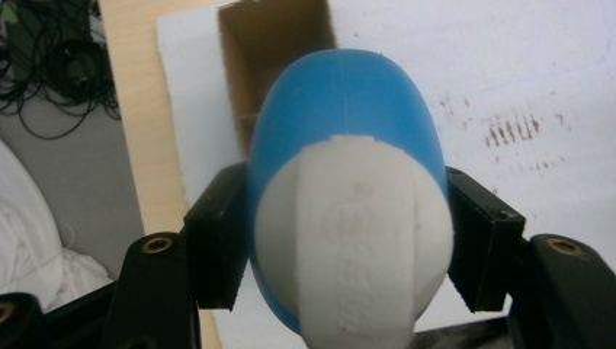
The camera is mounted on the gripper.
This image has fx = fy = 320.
<question>Could you work out the distance between the white cap located at (356,240) and the spot at (596,118)?
Options: 20.6 inches | 43.7 inches</question>
<answer>20.6 inches</answer>
<question>distance from camera to the white cap located at (356,240)?
Options: 2.1 inches | 4.3 inches</question>
<answer>2.1 inches</answer>
<question>Which lies at a shorter distance from the camera: the spot at (596,118) or the spot at (19,239)?
Options: the spot at (596,118) | the spot at (19,239)</question>
<answer>the spot at (596,118)</answer>
<question>Checking: how far is the spot at (18,159) from my camera right now?
Options: 211.6 inches | 100.2 inches | 47.4 inches</question>
<answer>47.4 inches</answer>
<question>Please tell me the depth of the spot at (600,162) as seen from the camera.
Options: 16.2 inches | 33.5 inches</question>
<answer>16.2 inches</answer>
<question>Depth estimate for the spot at (205,41), please.
Options: 37.6 inches | 17.8 inches</question>
<answer>17.8 inches</answer>
<question>Check: the spot at (284,332) nearer than 8.7 inches to camera?
Options: Yes | No</question>
<answer>No</answer>
